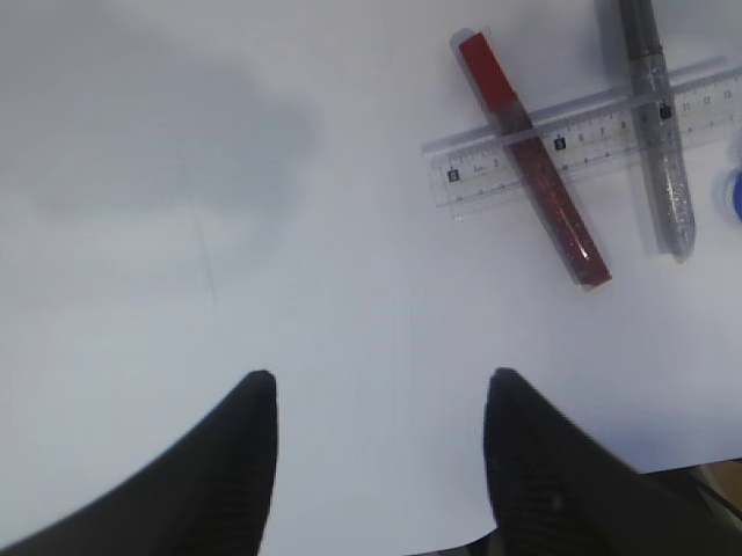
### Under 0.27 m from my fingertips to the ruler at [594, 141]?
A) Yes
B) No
A

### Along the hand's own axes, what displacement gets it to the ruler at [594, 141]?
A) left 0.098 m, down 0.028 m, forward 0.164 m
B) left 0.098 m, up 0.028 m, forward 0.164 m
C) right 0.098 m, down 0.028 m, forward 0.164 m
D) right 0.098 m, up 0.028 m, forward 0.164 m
D

